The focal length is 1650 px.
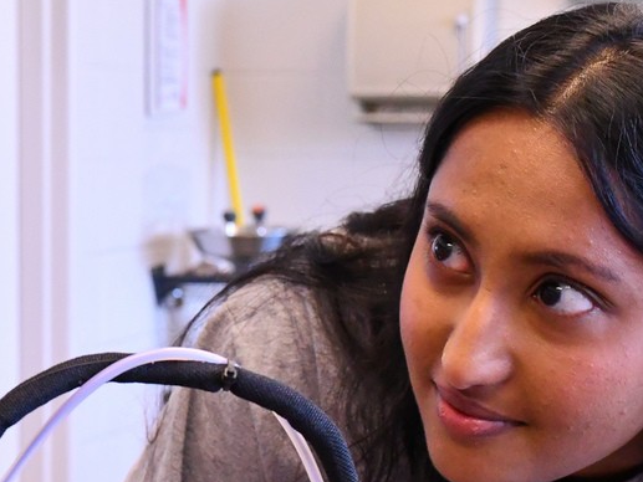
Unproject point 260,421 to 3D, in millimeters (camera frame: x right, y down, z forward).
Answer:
(-50, 150, 1357)

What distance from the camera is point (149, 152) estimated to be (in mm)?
3152

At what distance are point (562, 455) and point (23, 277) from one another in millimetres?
1797

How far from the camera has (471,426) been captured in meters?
1.14

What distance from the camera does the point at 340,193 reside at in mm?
3393

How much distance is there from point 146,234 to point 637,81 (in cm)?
204

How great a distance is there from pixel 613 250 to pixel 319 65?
7.61 ft

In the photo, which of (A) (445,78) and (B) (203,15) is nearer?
(A) (445,78)

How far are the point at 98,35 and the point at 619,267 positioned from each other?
1.93 m

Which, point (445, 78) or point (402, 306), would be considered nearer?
point (402, 306)

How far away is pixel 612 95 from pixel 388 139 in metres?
2.19

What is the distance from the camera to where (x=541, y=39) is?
123cm

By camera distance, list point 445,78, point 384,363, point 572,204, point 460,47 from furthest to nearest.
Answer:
point 460,47 → point 445,78 → point 384,363 → point 572,204

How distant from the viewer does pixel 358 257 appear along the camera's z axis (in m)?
1.43

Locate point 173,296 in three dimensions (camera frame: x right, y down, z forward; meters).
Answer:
(-0.29, 0.11, 3.20)

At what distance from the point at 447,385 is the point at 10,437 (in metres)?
1.80

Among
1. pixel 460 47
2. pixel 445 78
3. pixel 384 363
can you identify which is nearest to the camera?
pixel 384 363

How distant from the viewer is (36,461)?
9.27 ft

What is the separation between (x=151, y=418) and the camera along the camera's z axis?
156 centimetres

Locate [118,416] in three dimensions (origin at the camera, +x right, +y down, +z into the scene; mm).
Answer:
(-372, 323, 3002)

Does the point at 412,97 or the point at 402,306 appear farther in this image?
the point at 412,97

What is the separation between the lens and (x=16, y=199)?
2819 millimetres

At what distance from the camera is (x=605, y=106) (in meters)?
1.16
